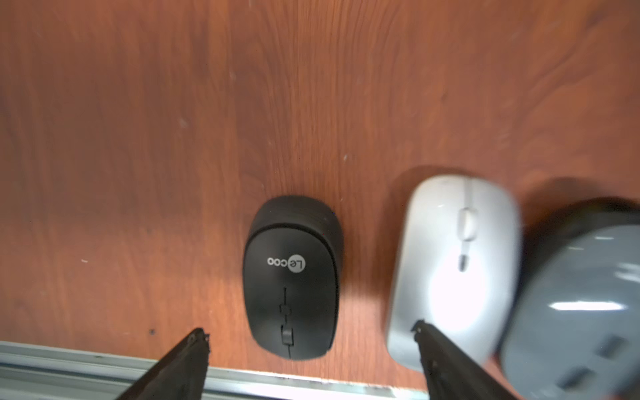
Q: Are you pointing at the silver mouse seen at (453, 260) closely enough that the miss is under 1 in? (Y/N)
A: N.
Q: Are you pointing at the grey mouse seen at (571, 301) closely enough that the miss is under 2 in? (Y/N)
A: N.
Q: Should the end effector go left or right so it's aligned with the metal rail seen at (104, 359)? Tell me briefly.
A: Should be left.
